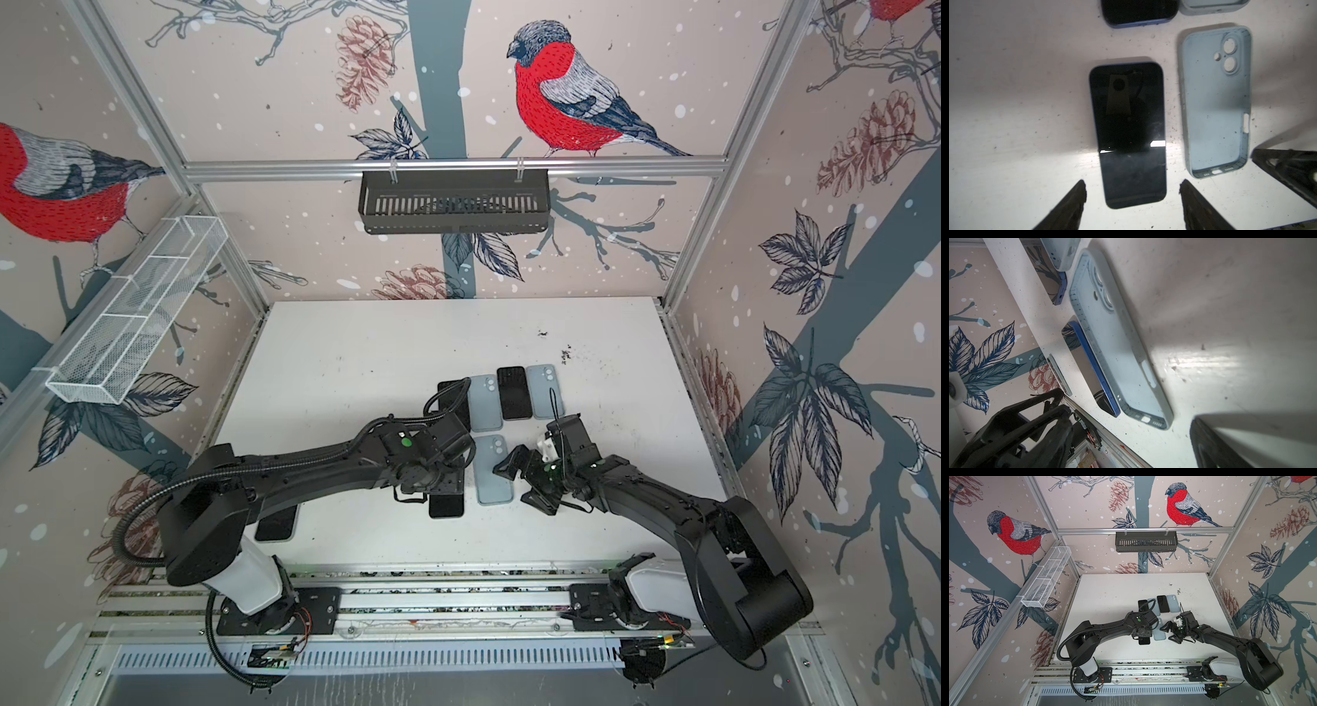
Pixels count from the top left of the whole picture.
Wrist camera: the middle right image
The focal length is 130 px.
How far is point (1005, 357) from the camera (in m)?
0.575
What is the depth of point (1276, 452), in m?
0.065
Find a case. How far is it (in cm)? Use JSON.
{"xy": [1120, 349], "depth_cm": 12.3}
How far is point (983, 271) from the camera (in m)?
0.545
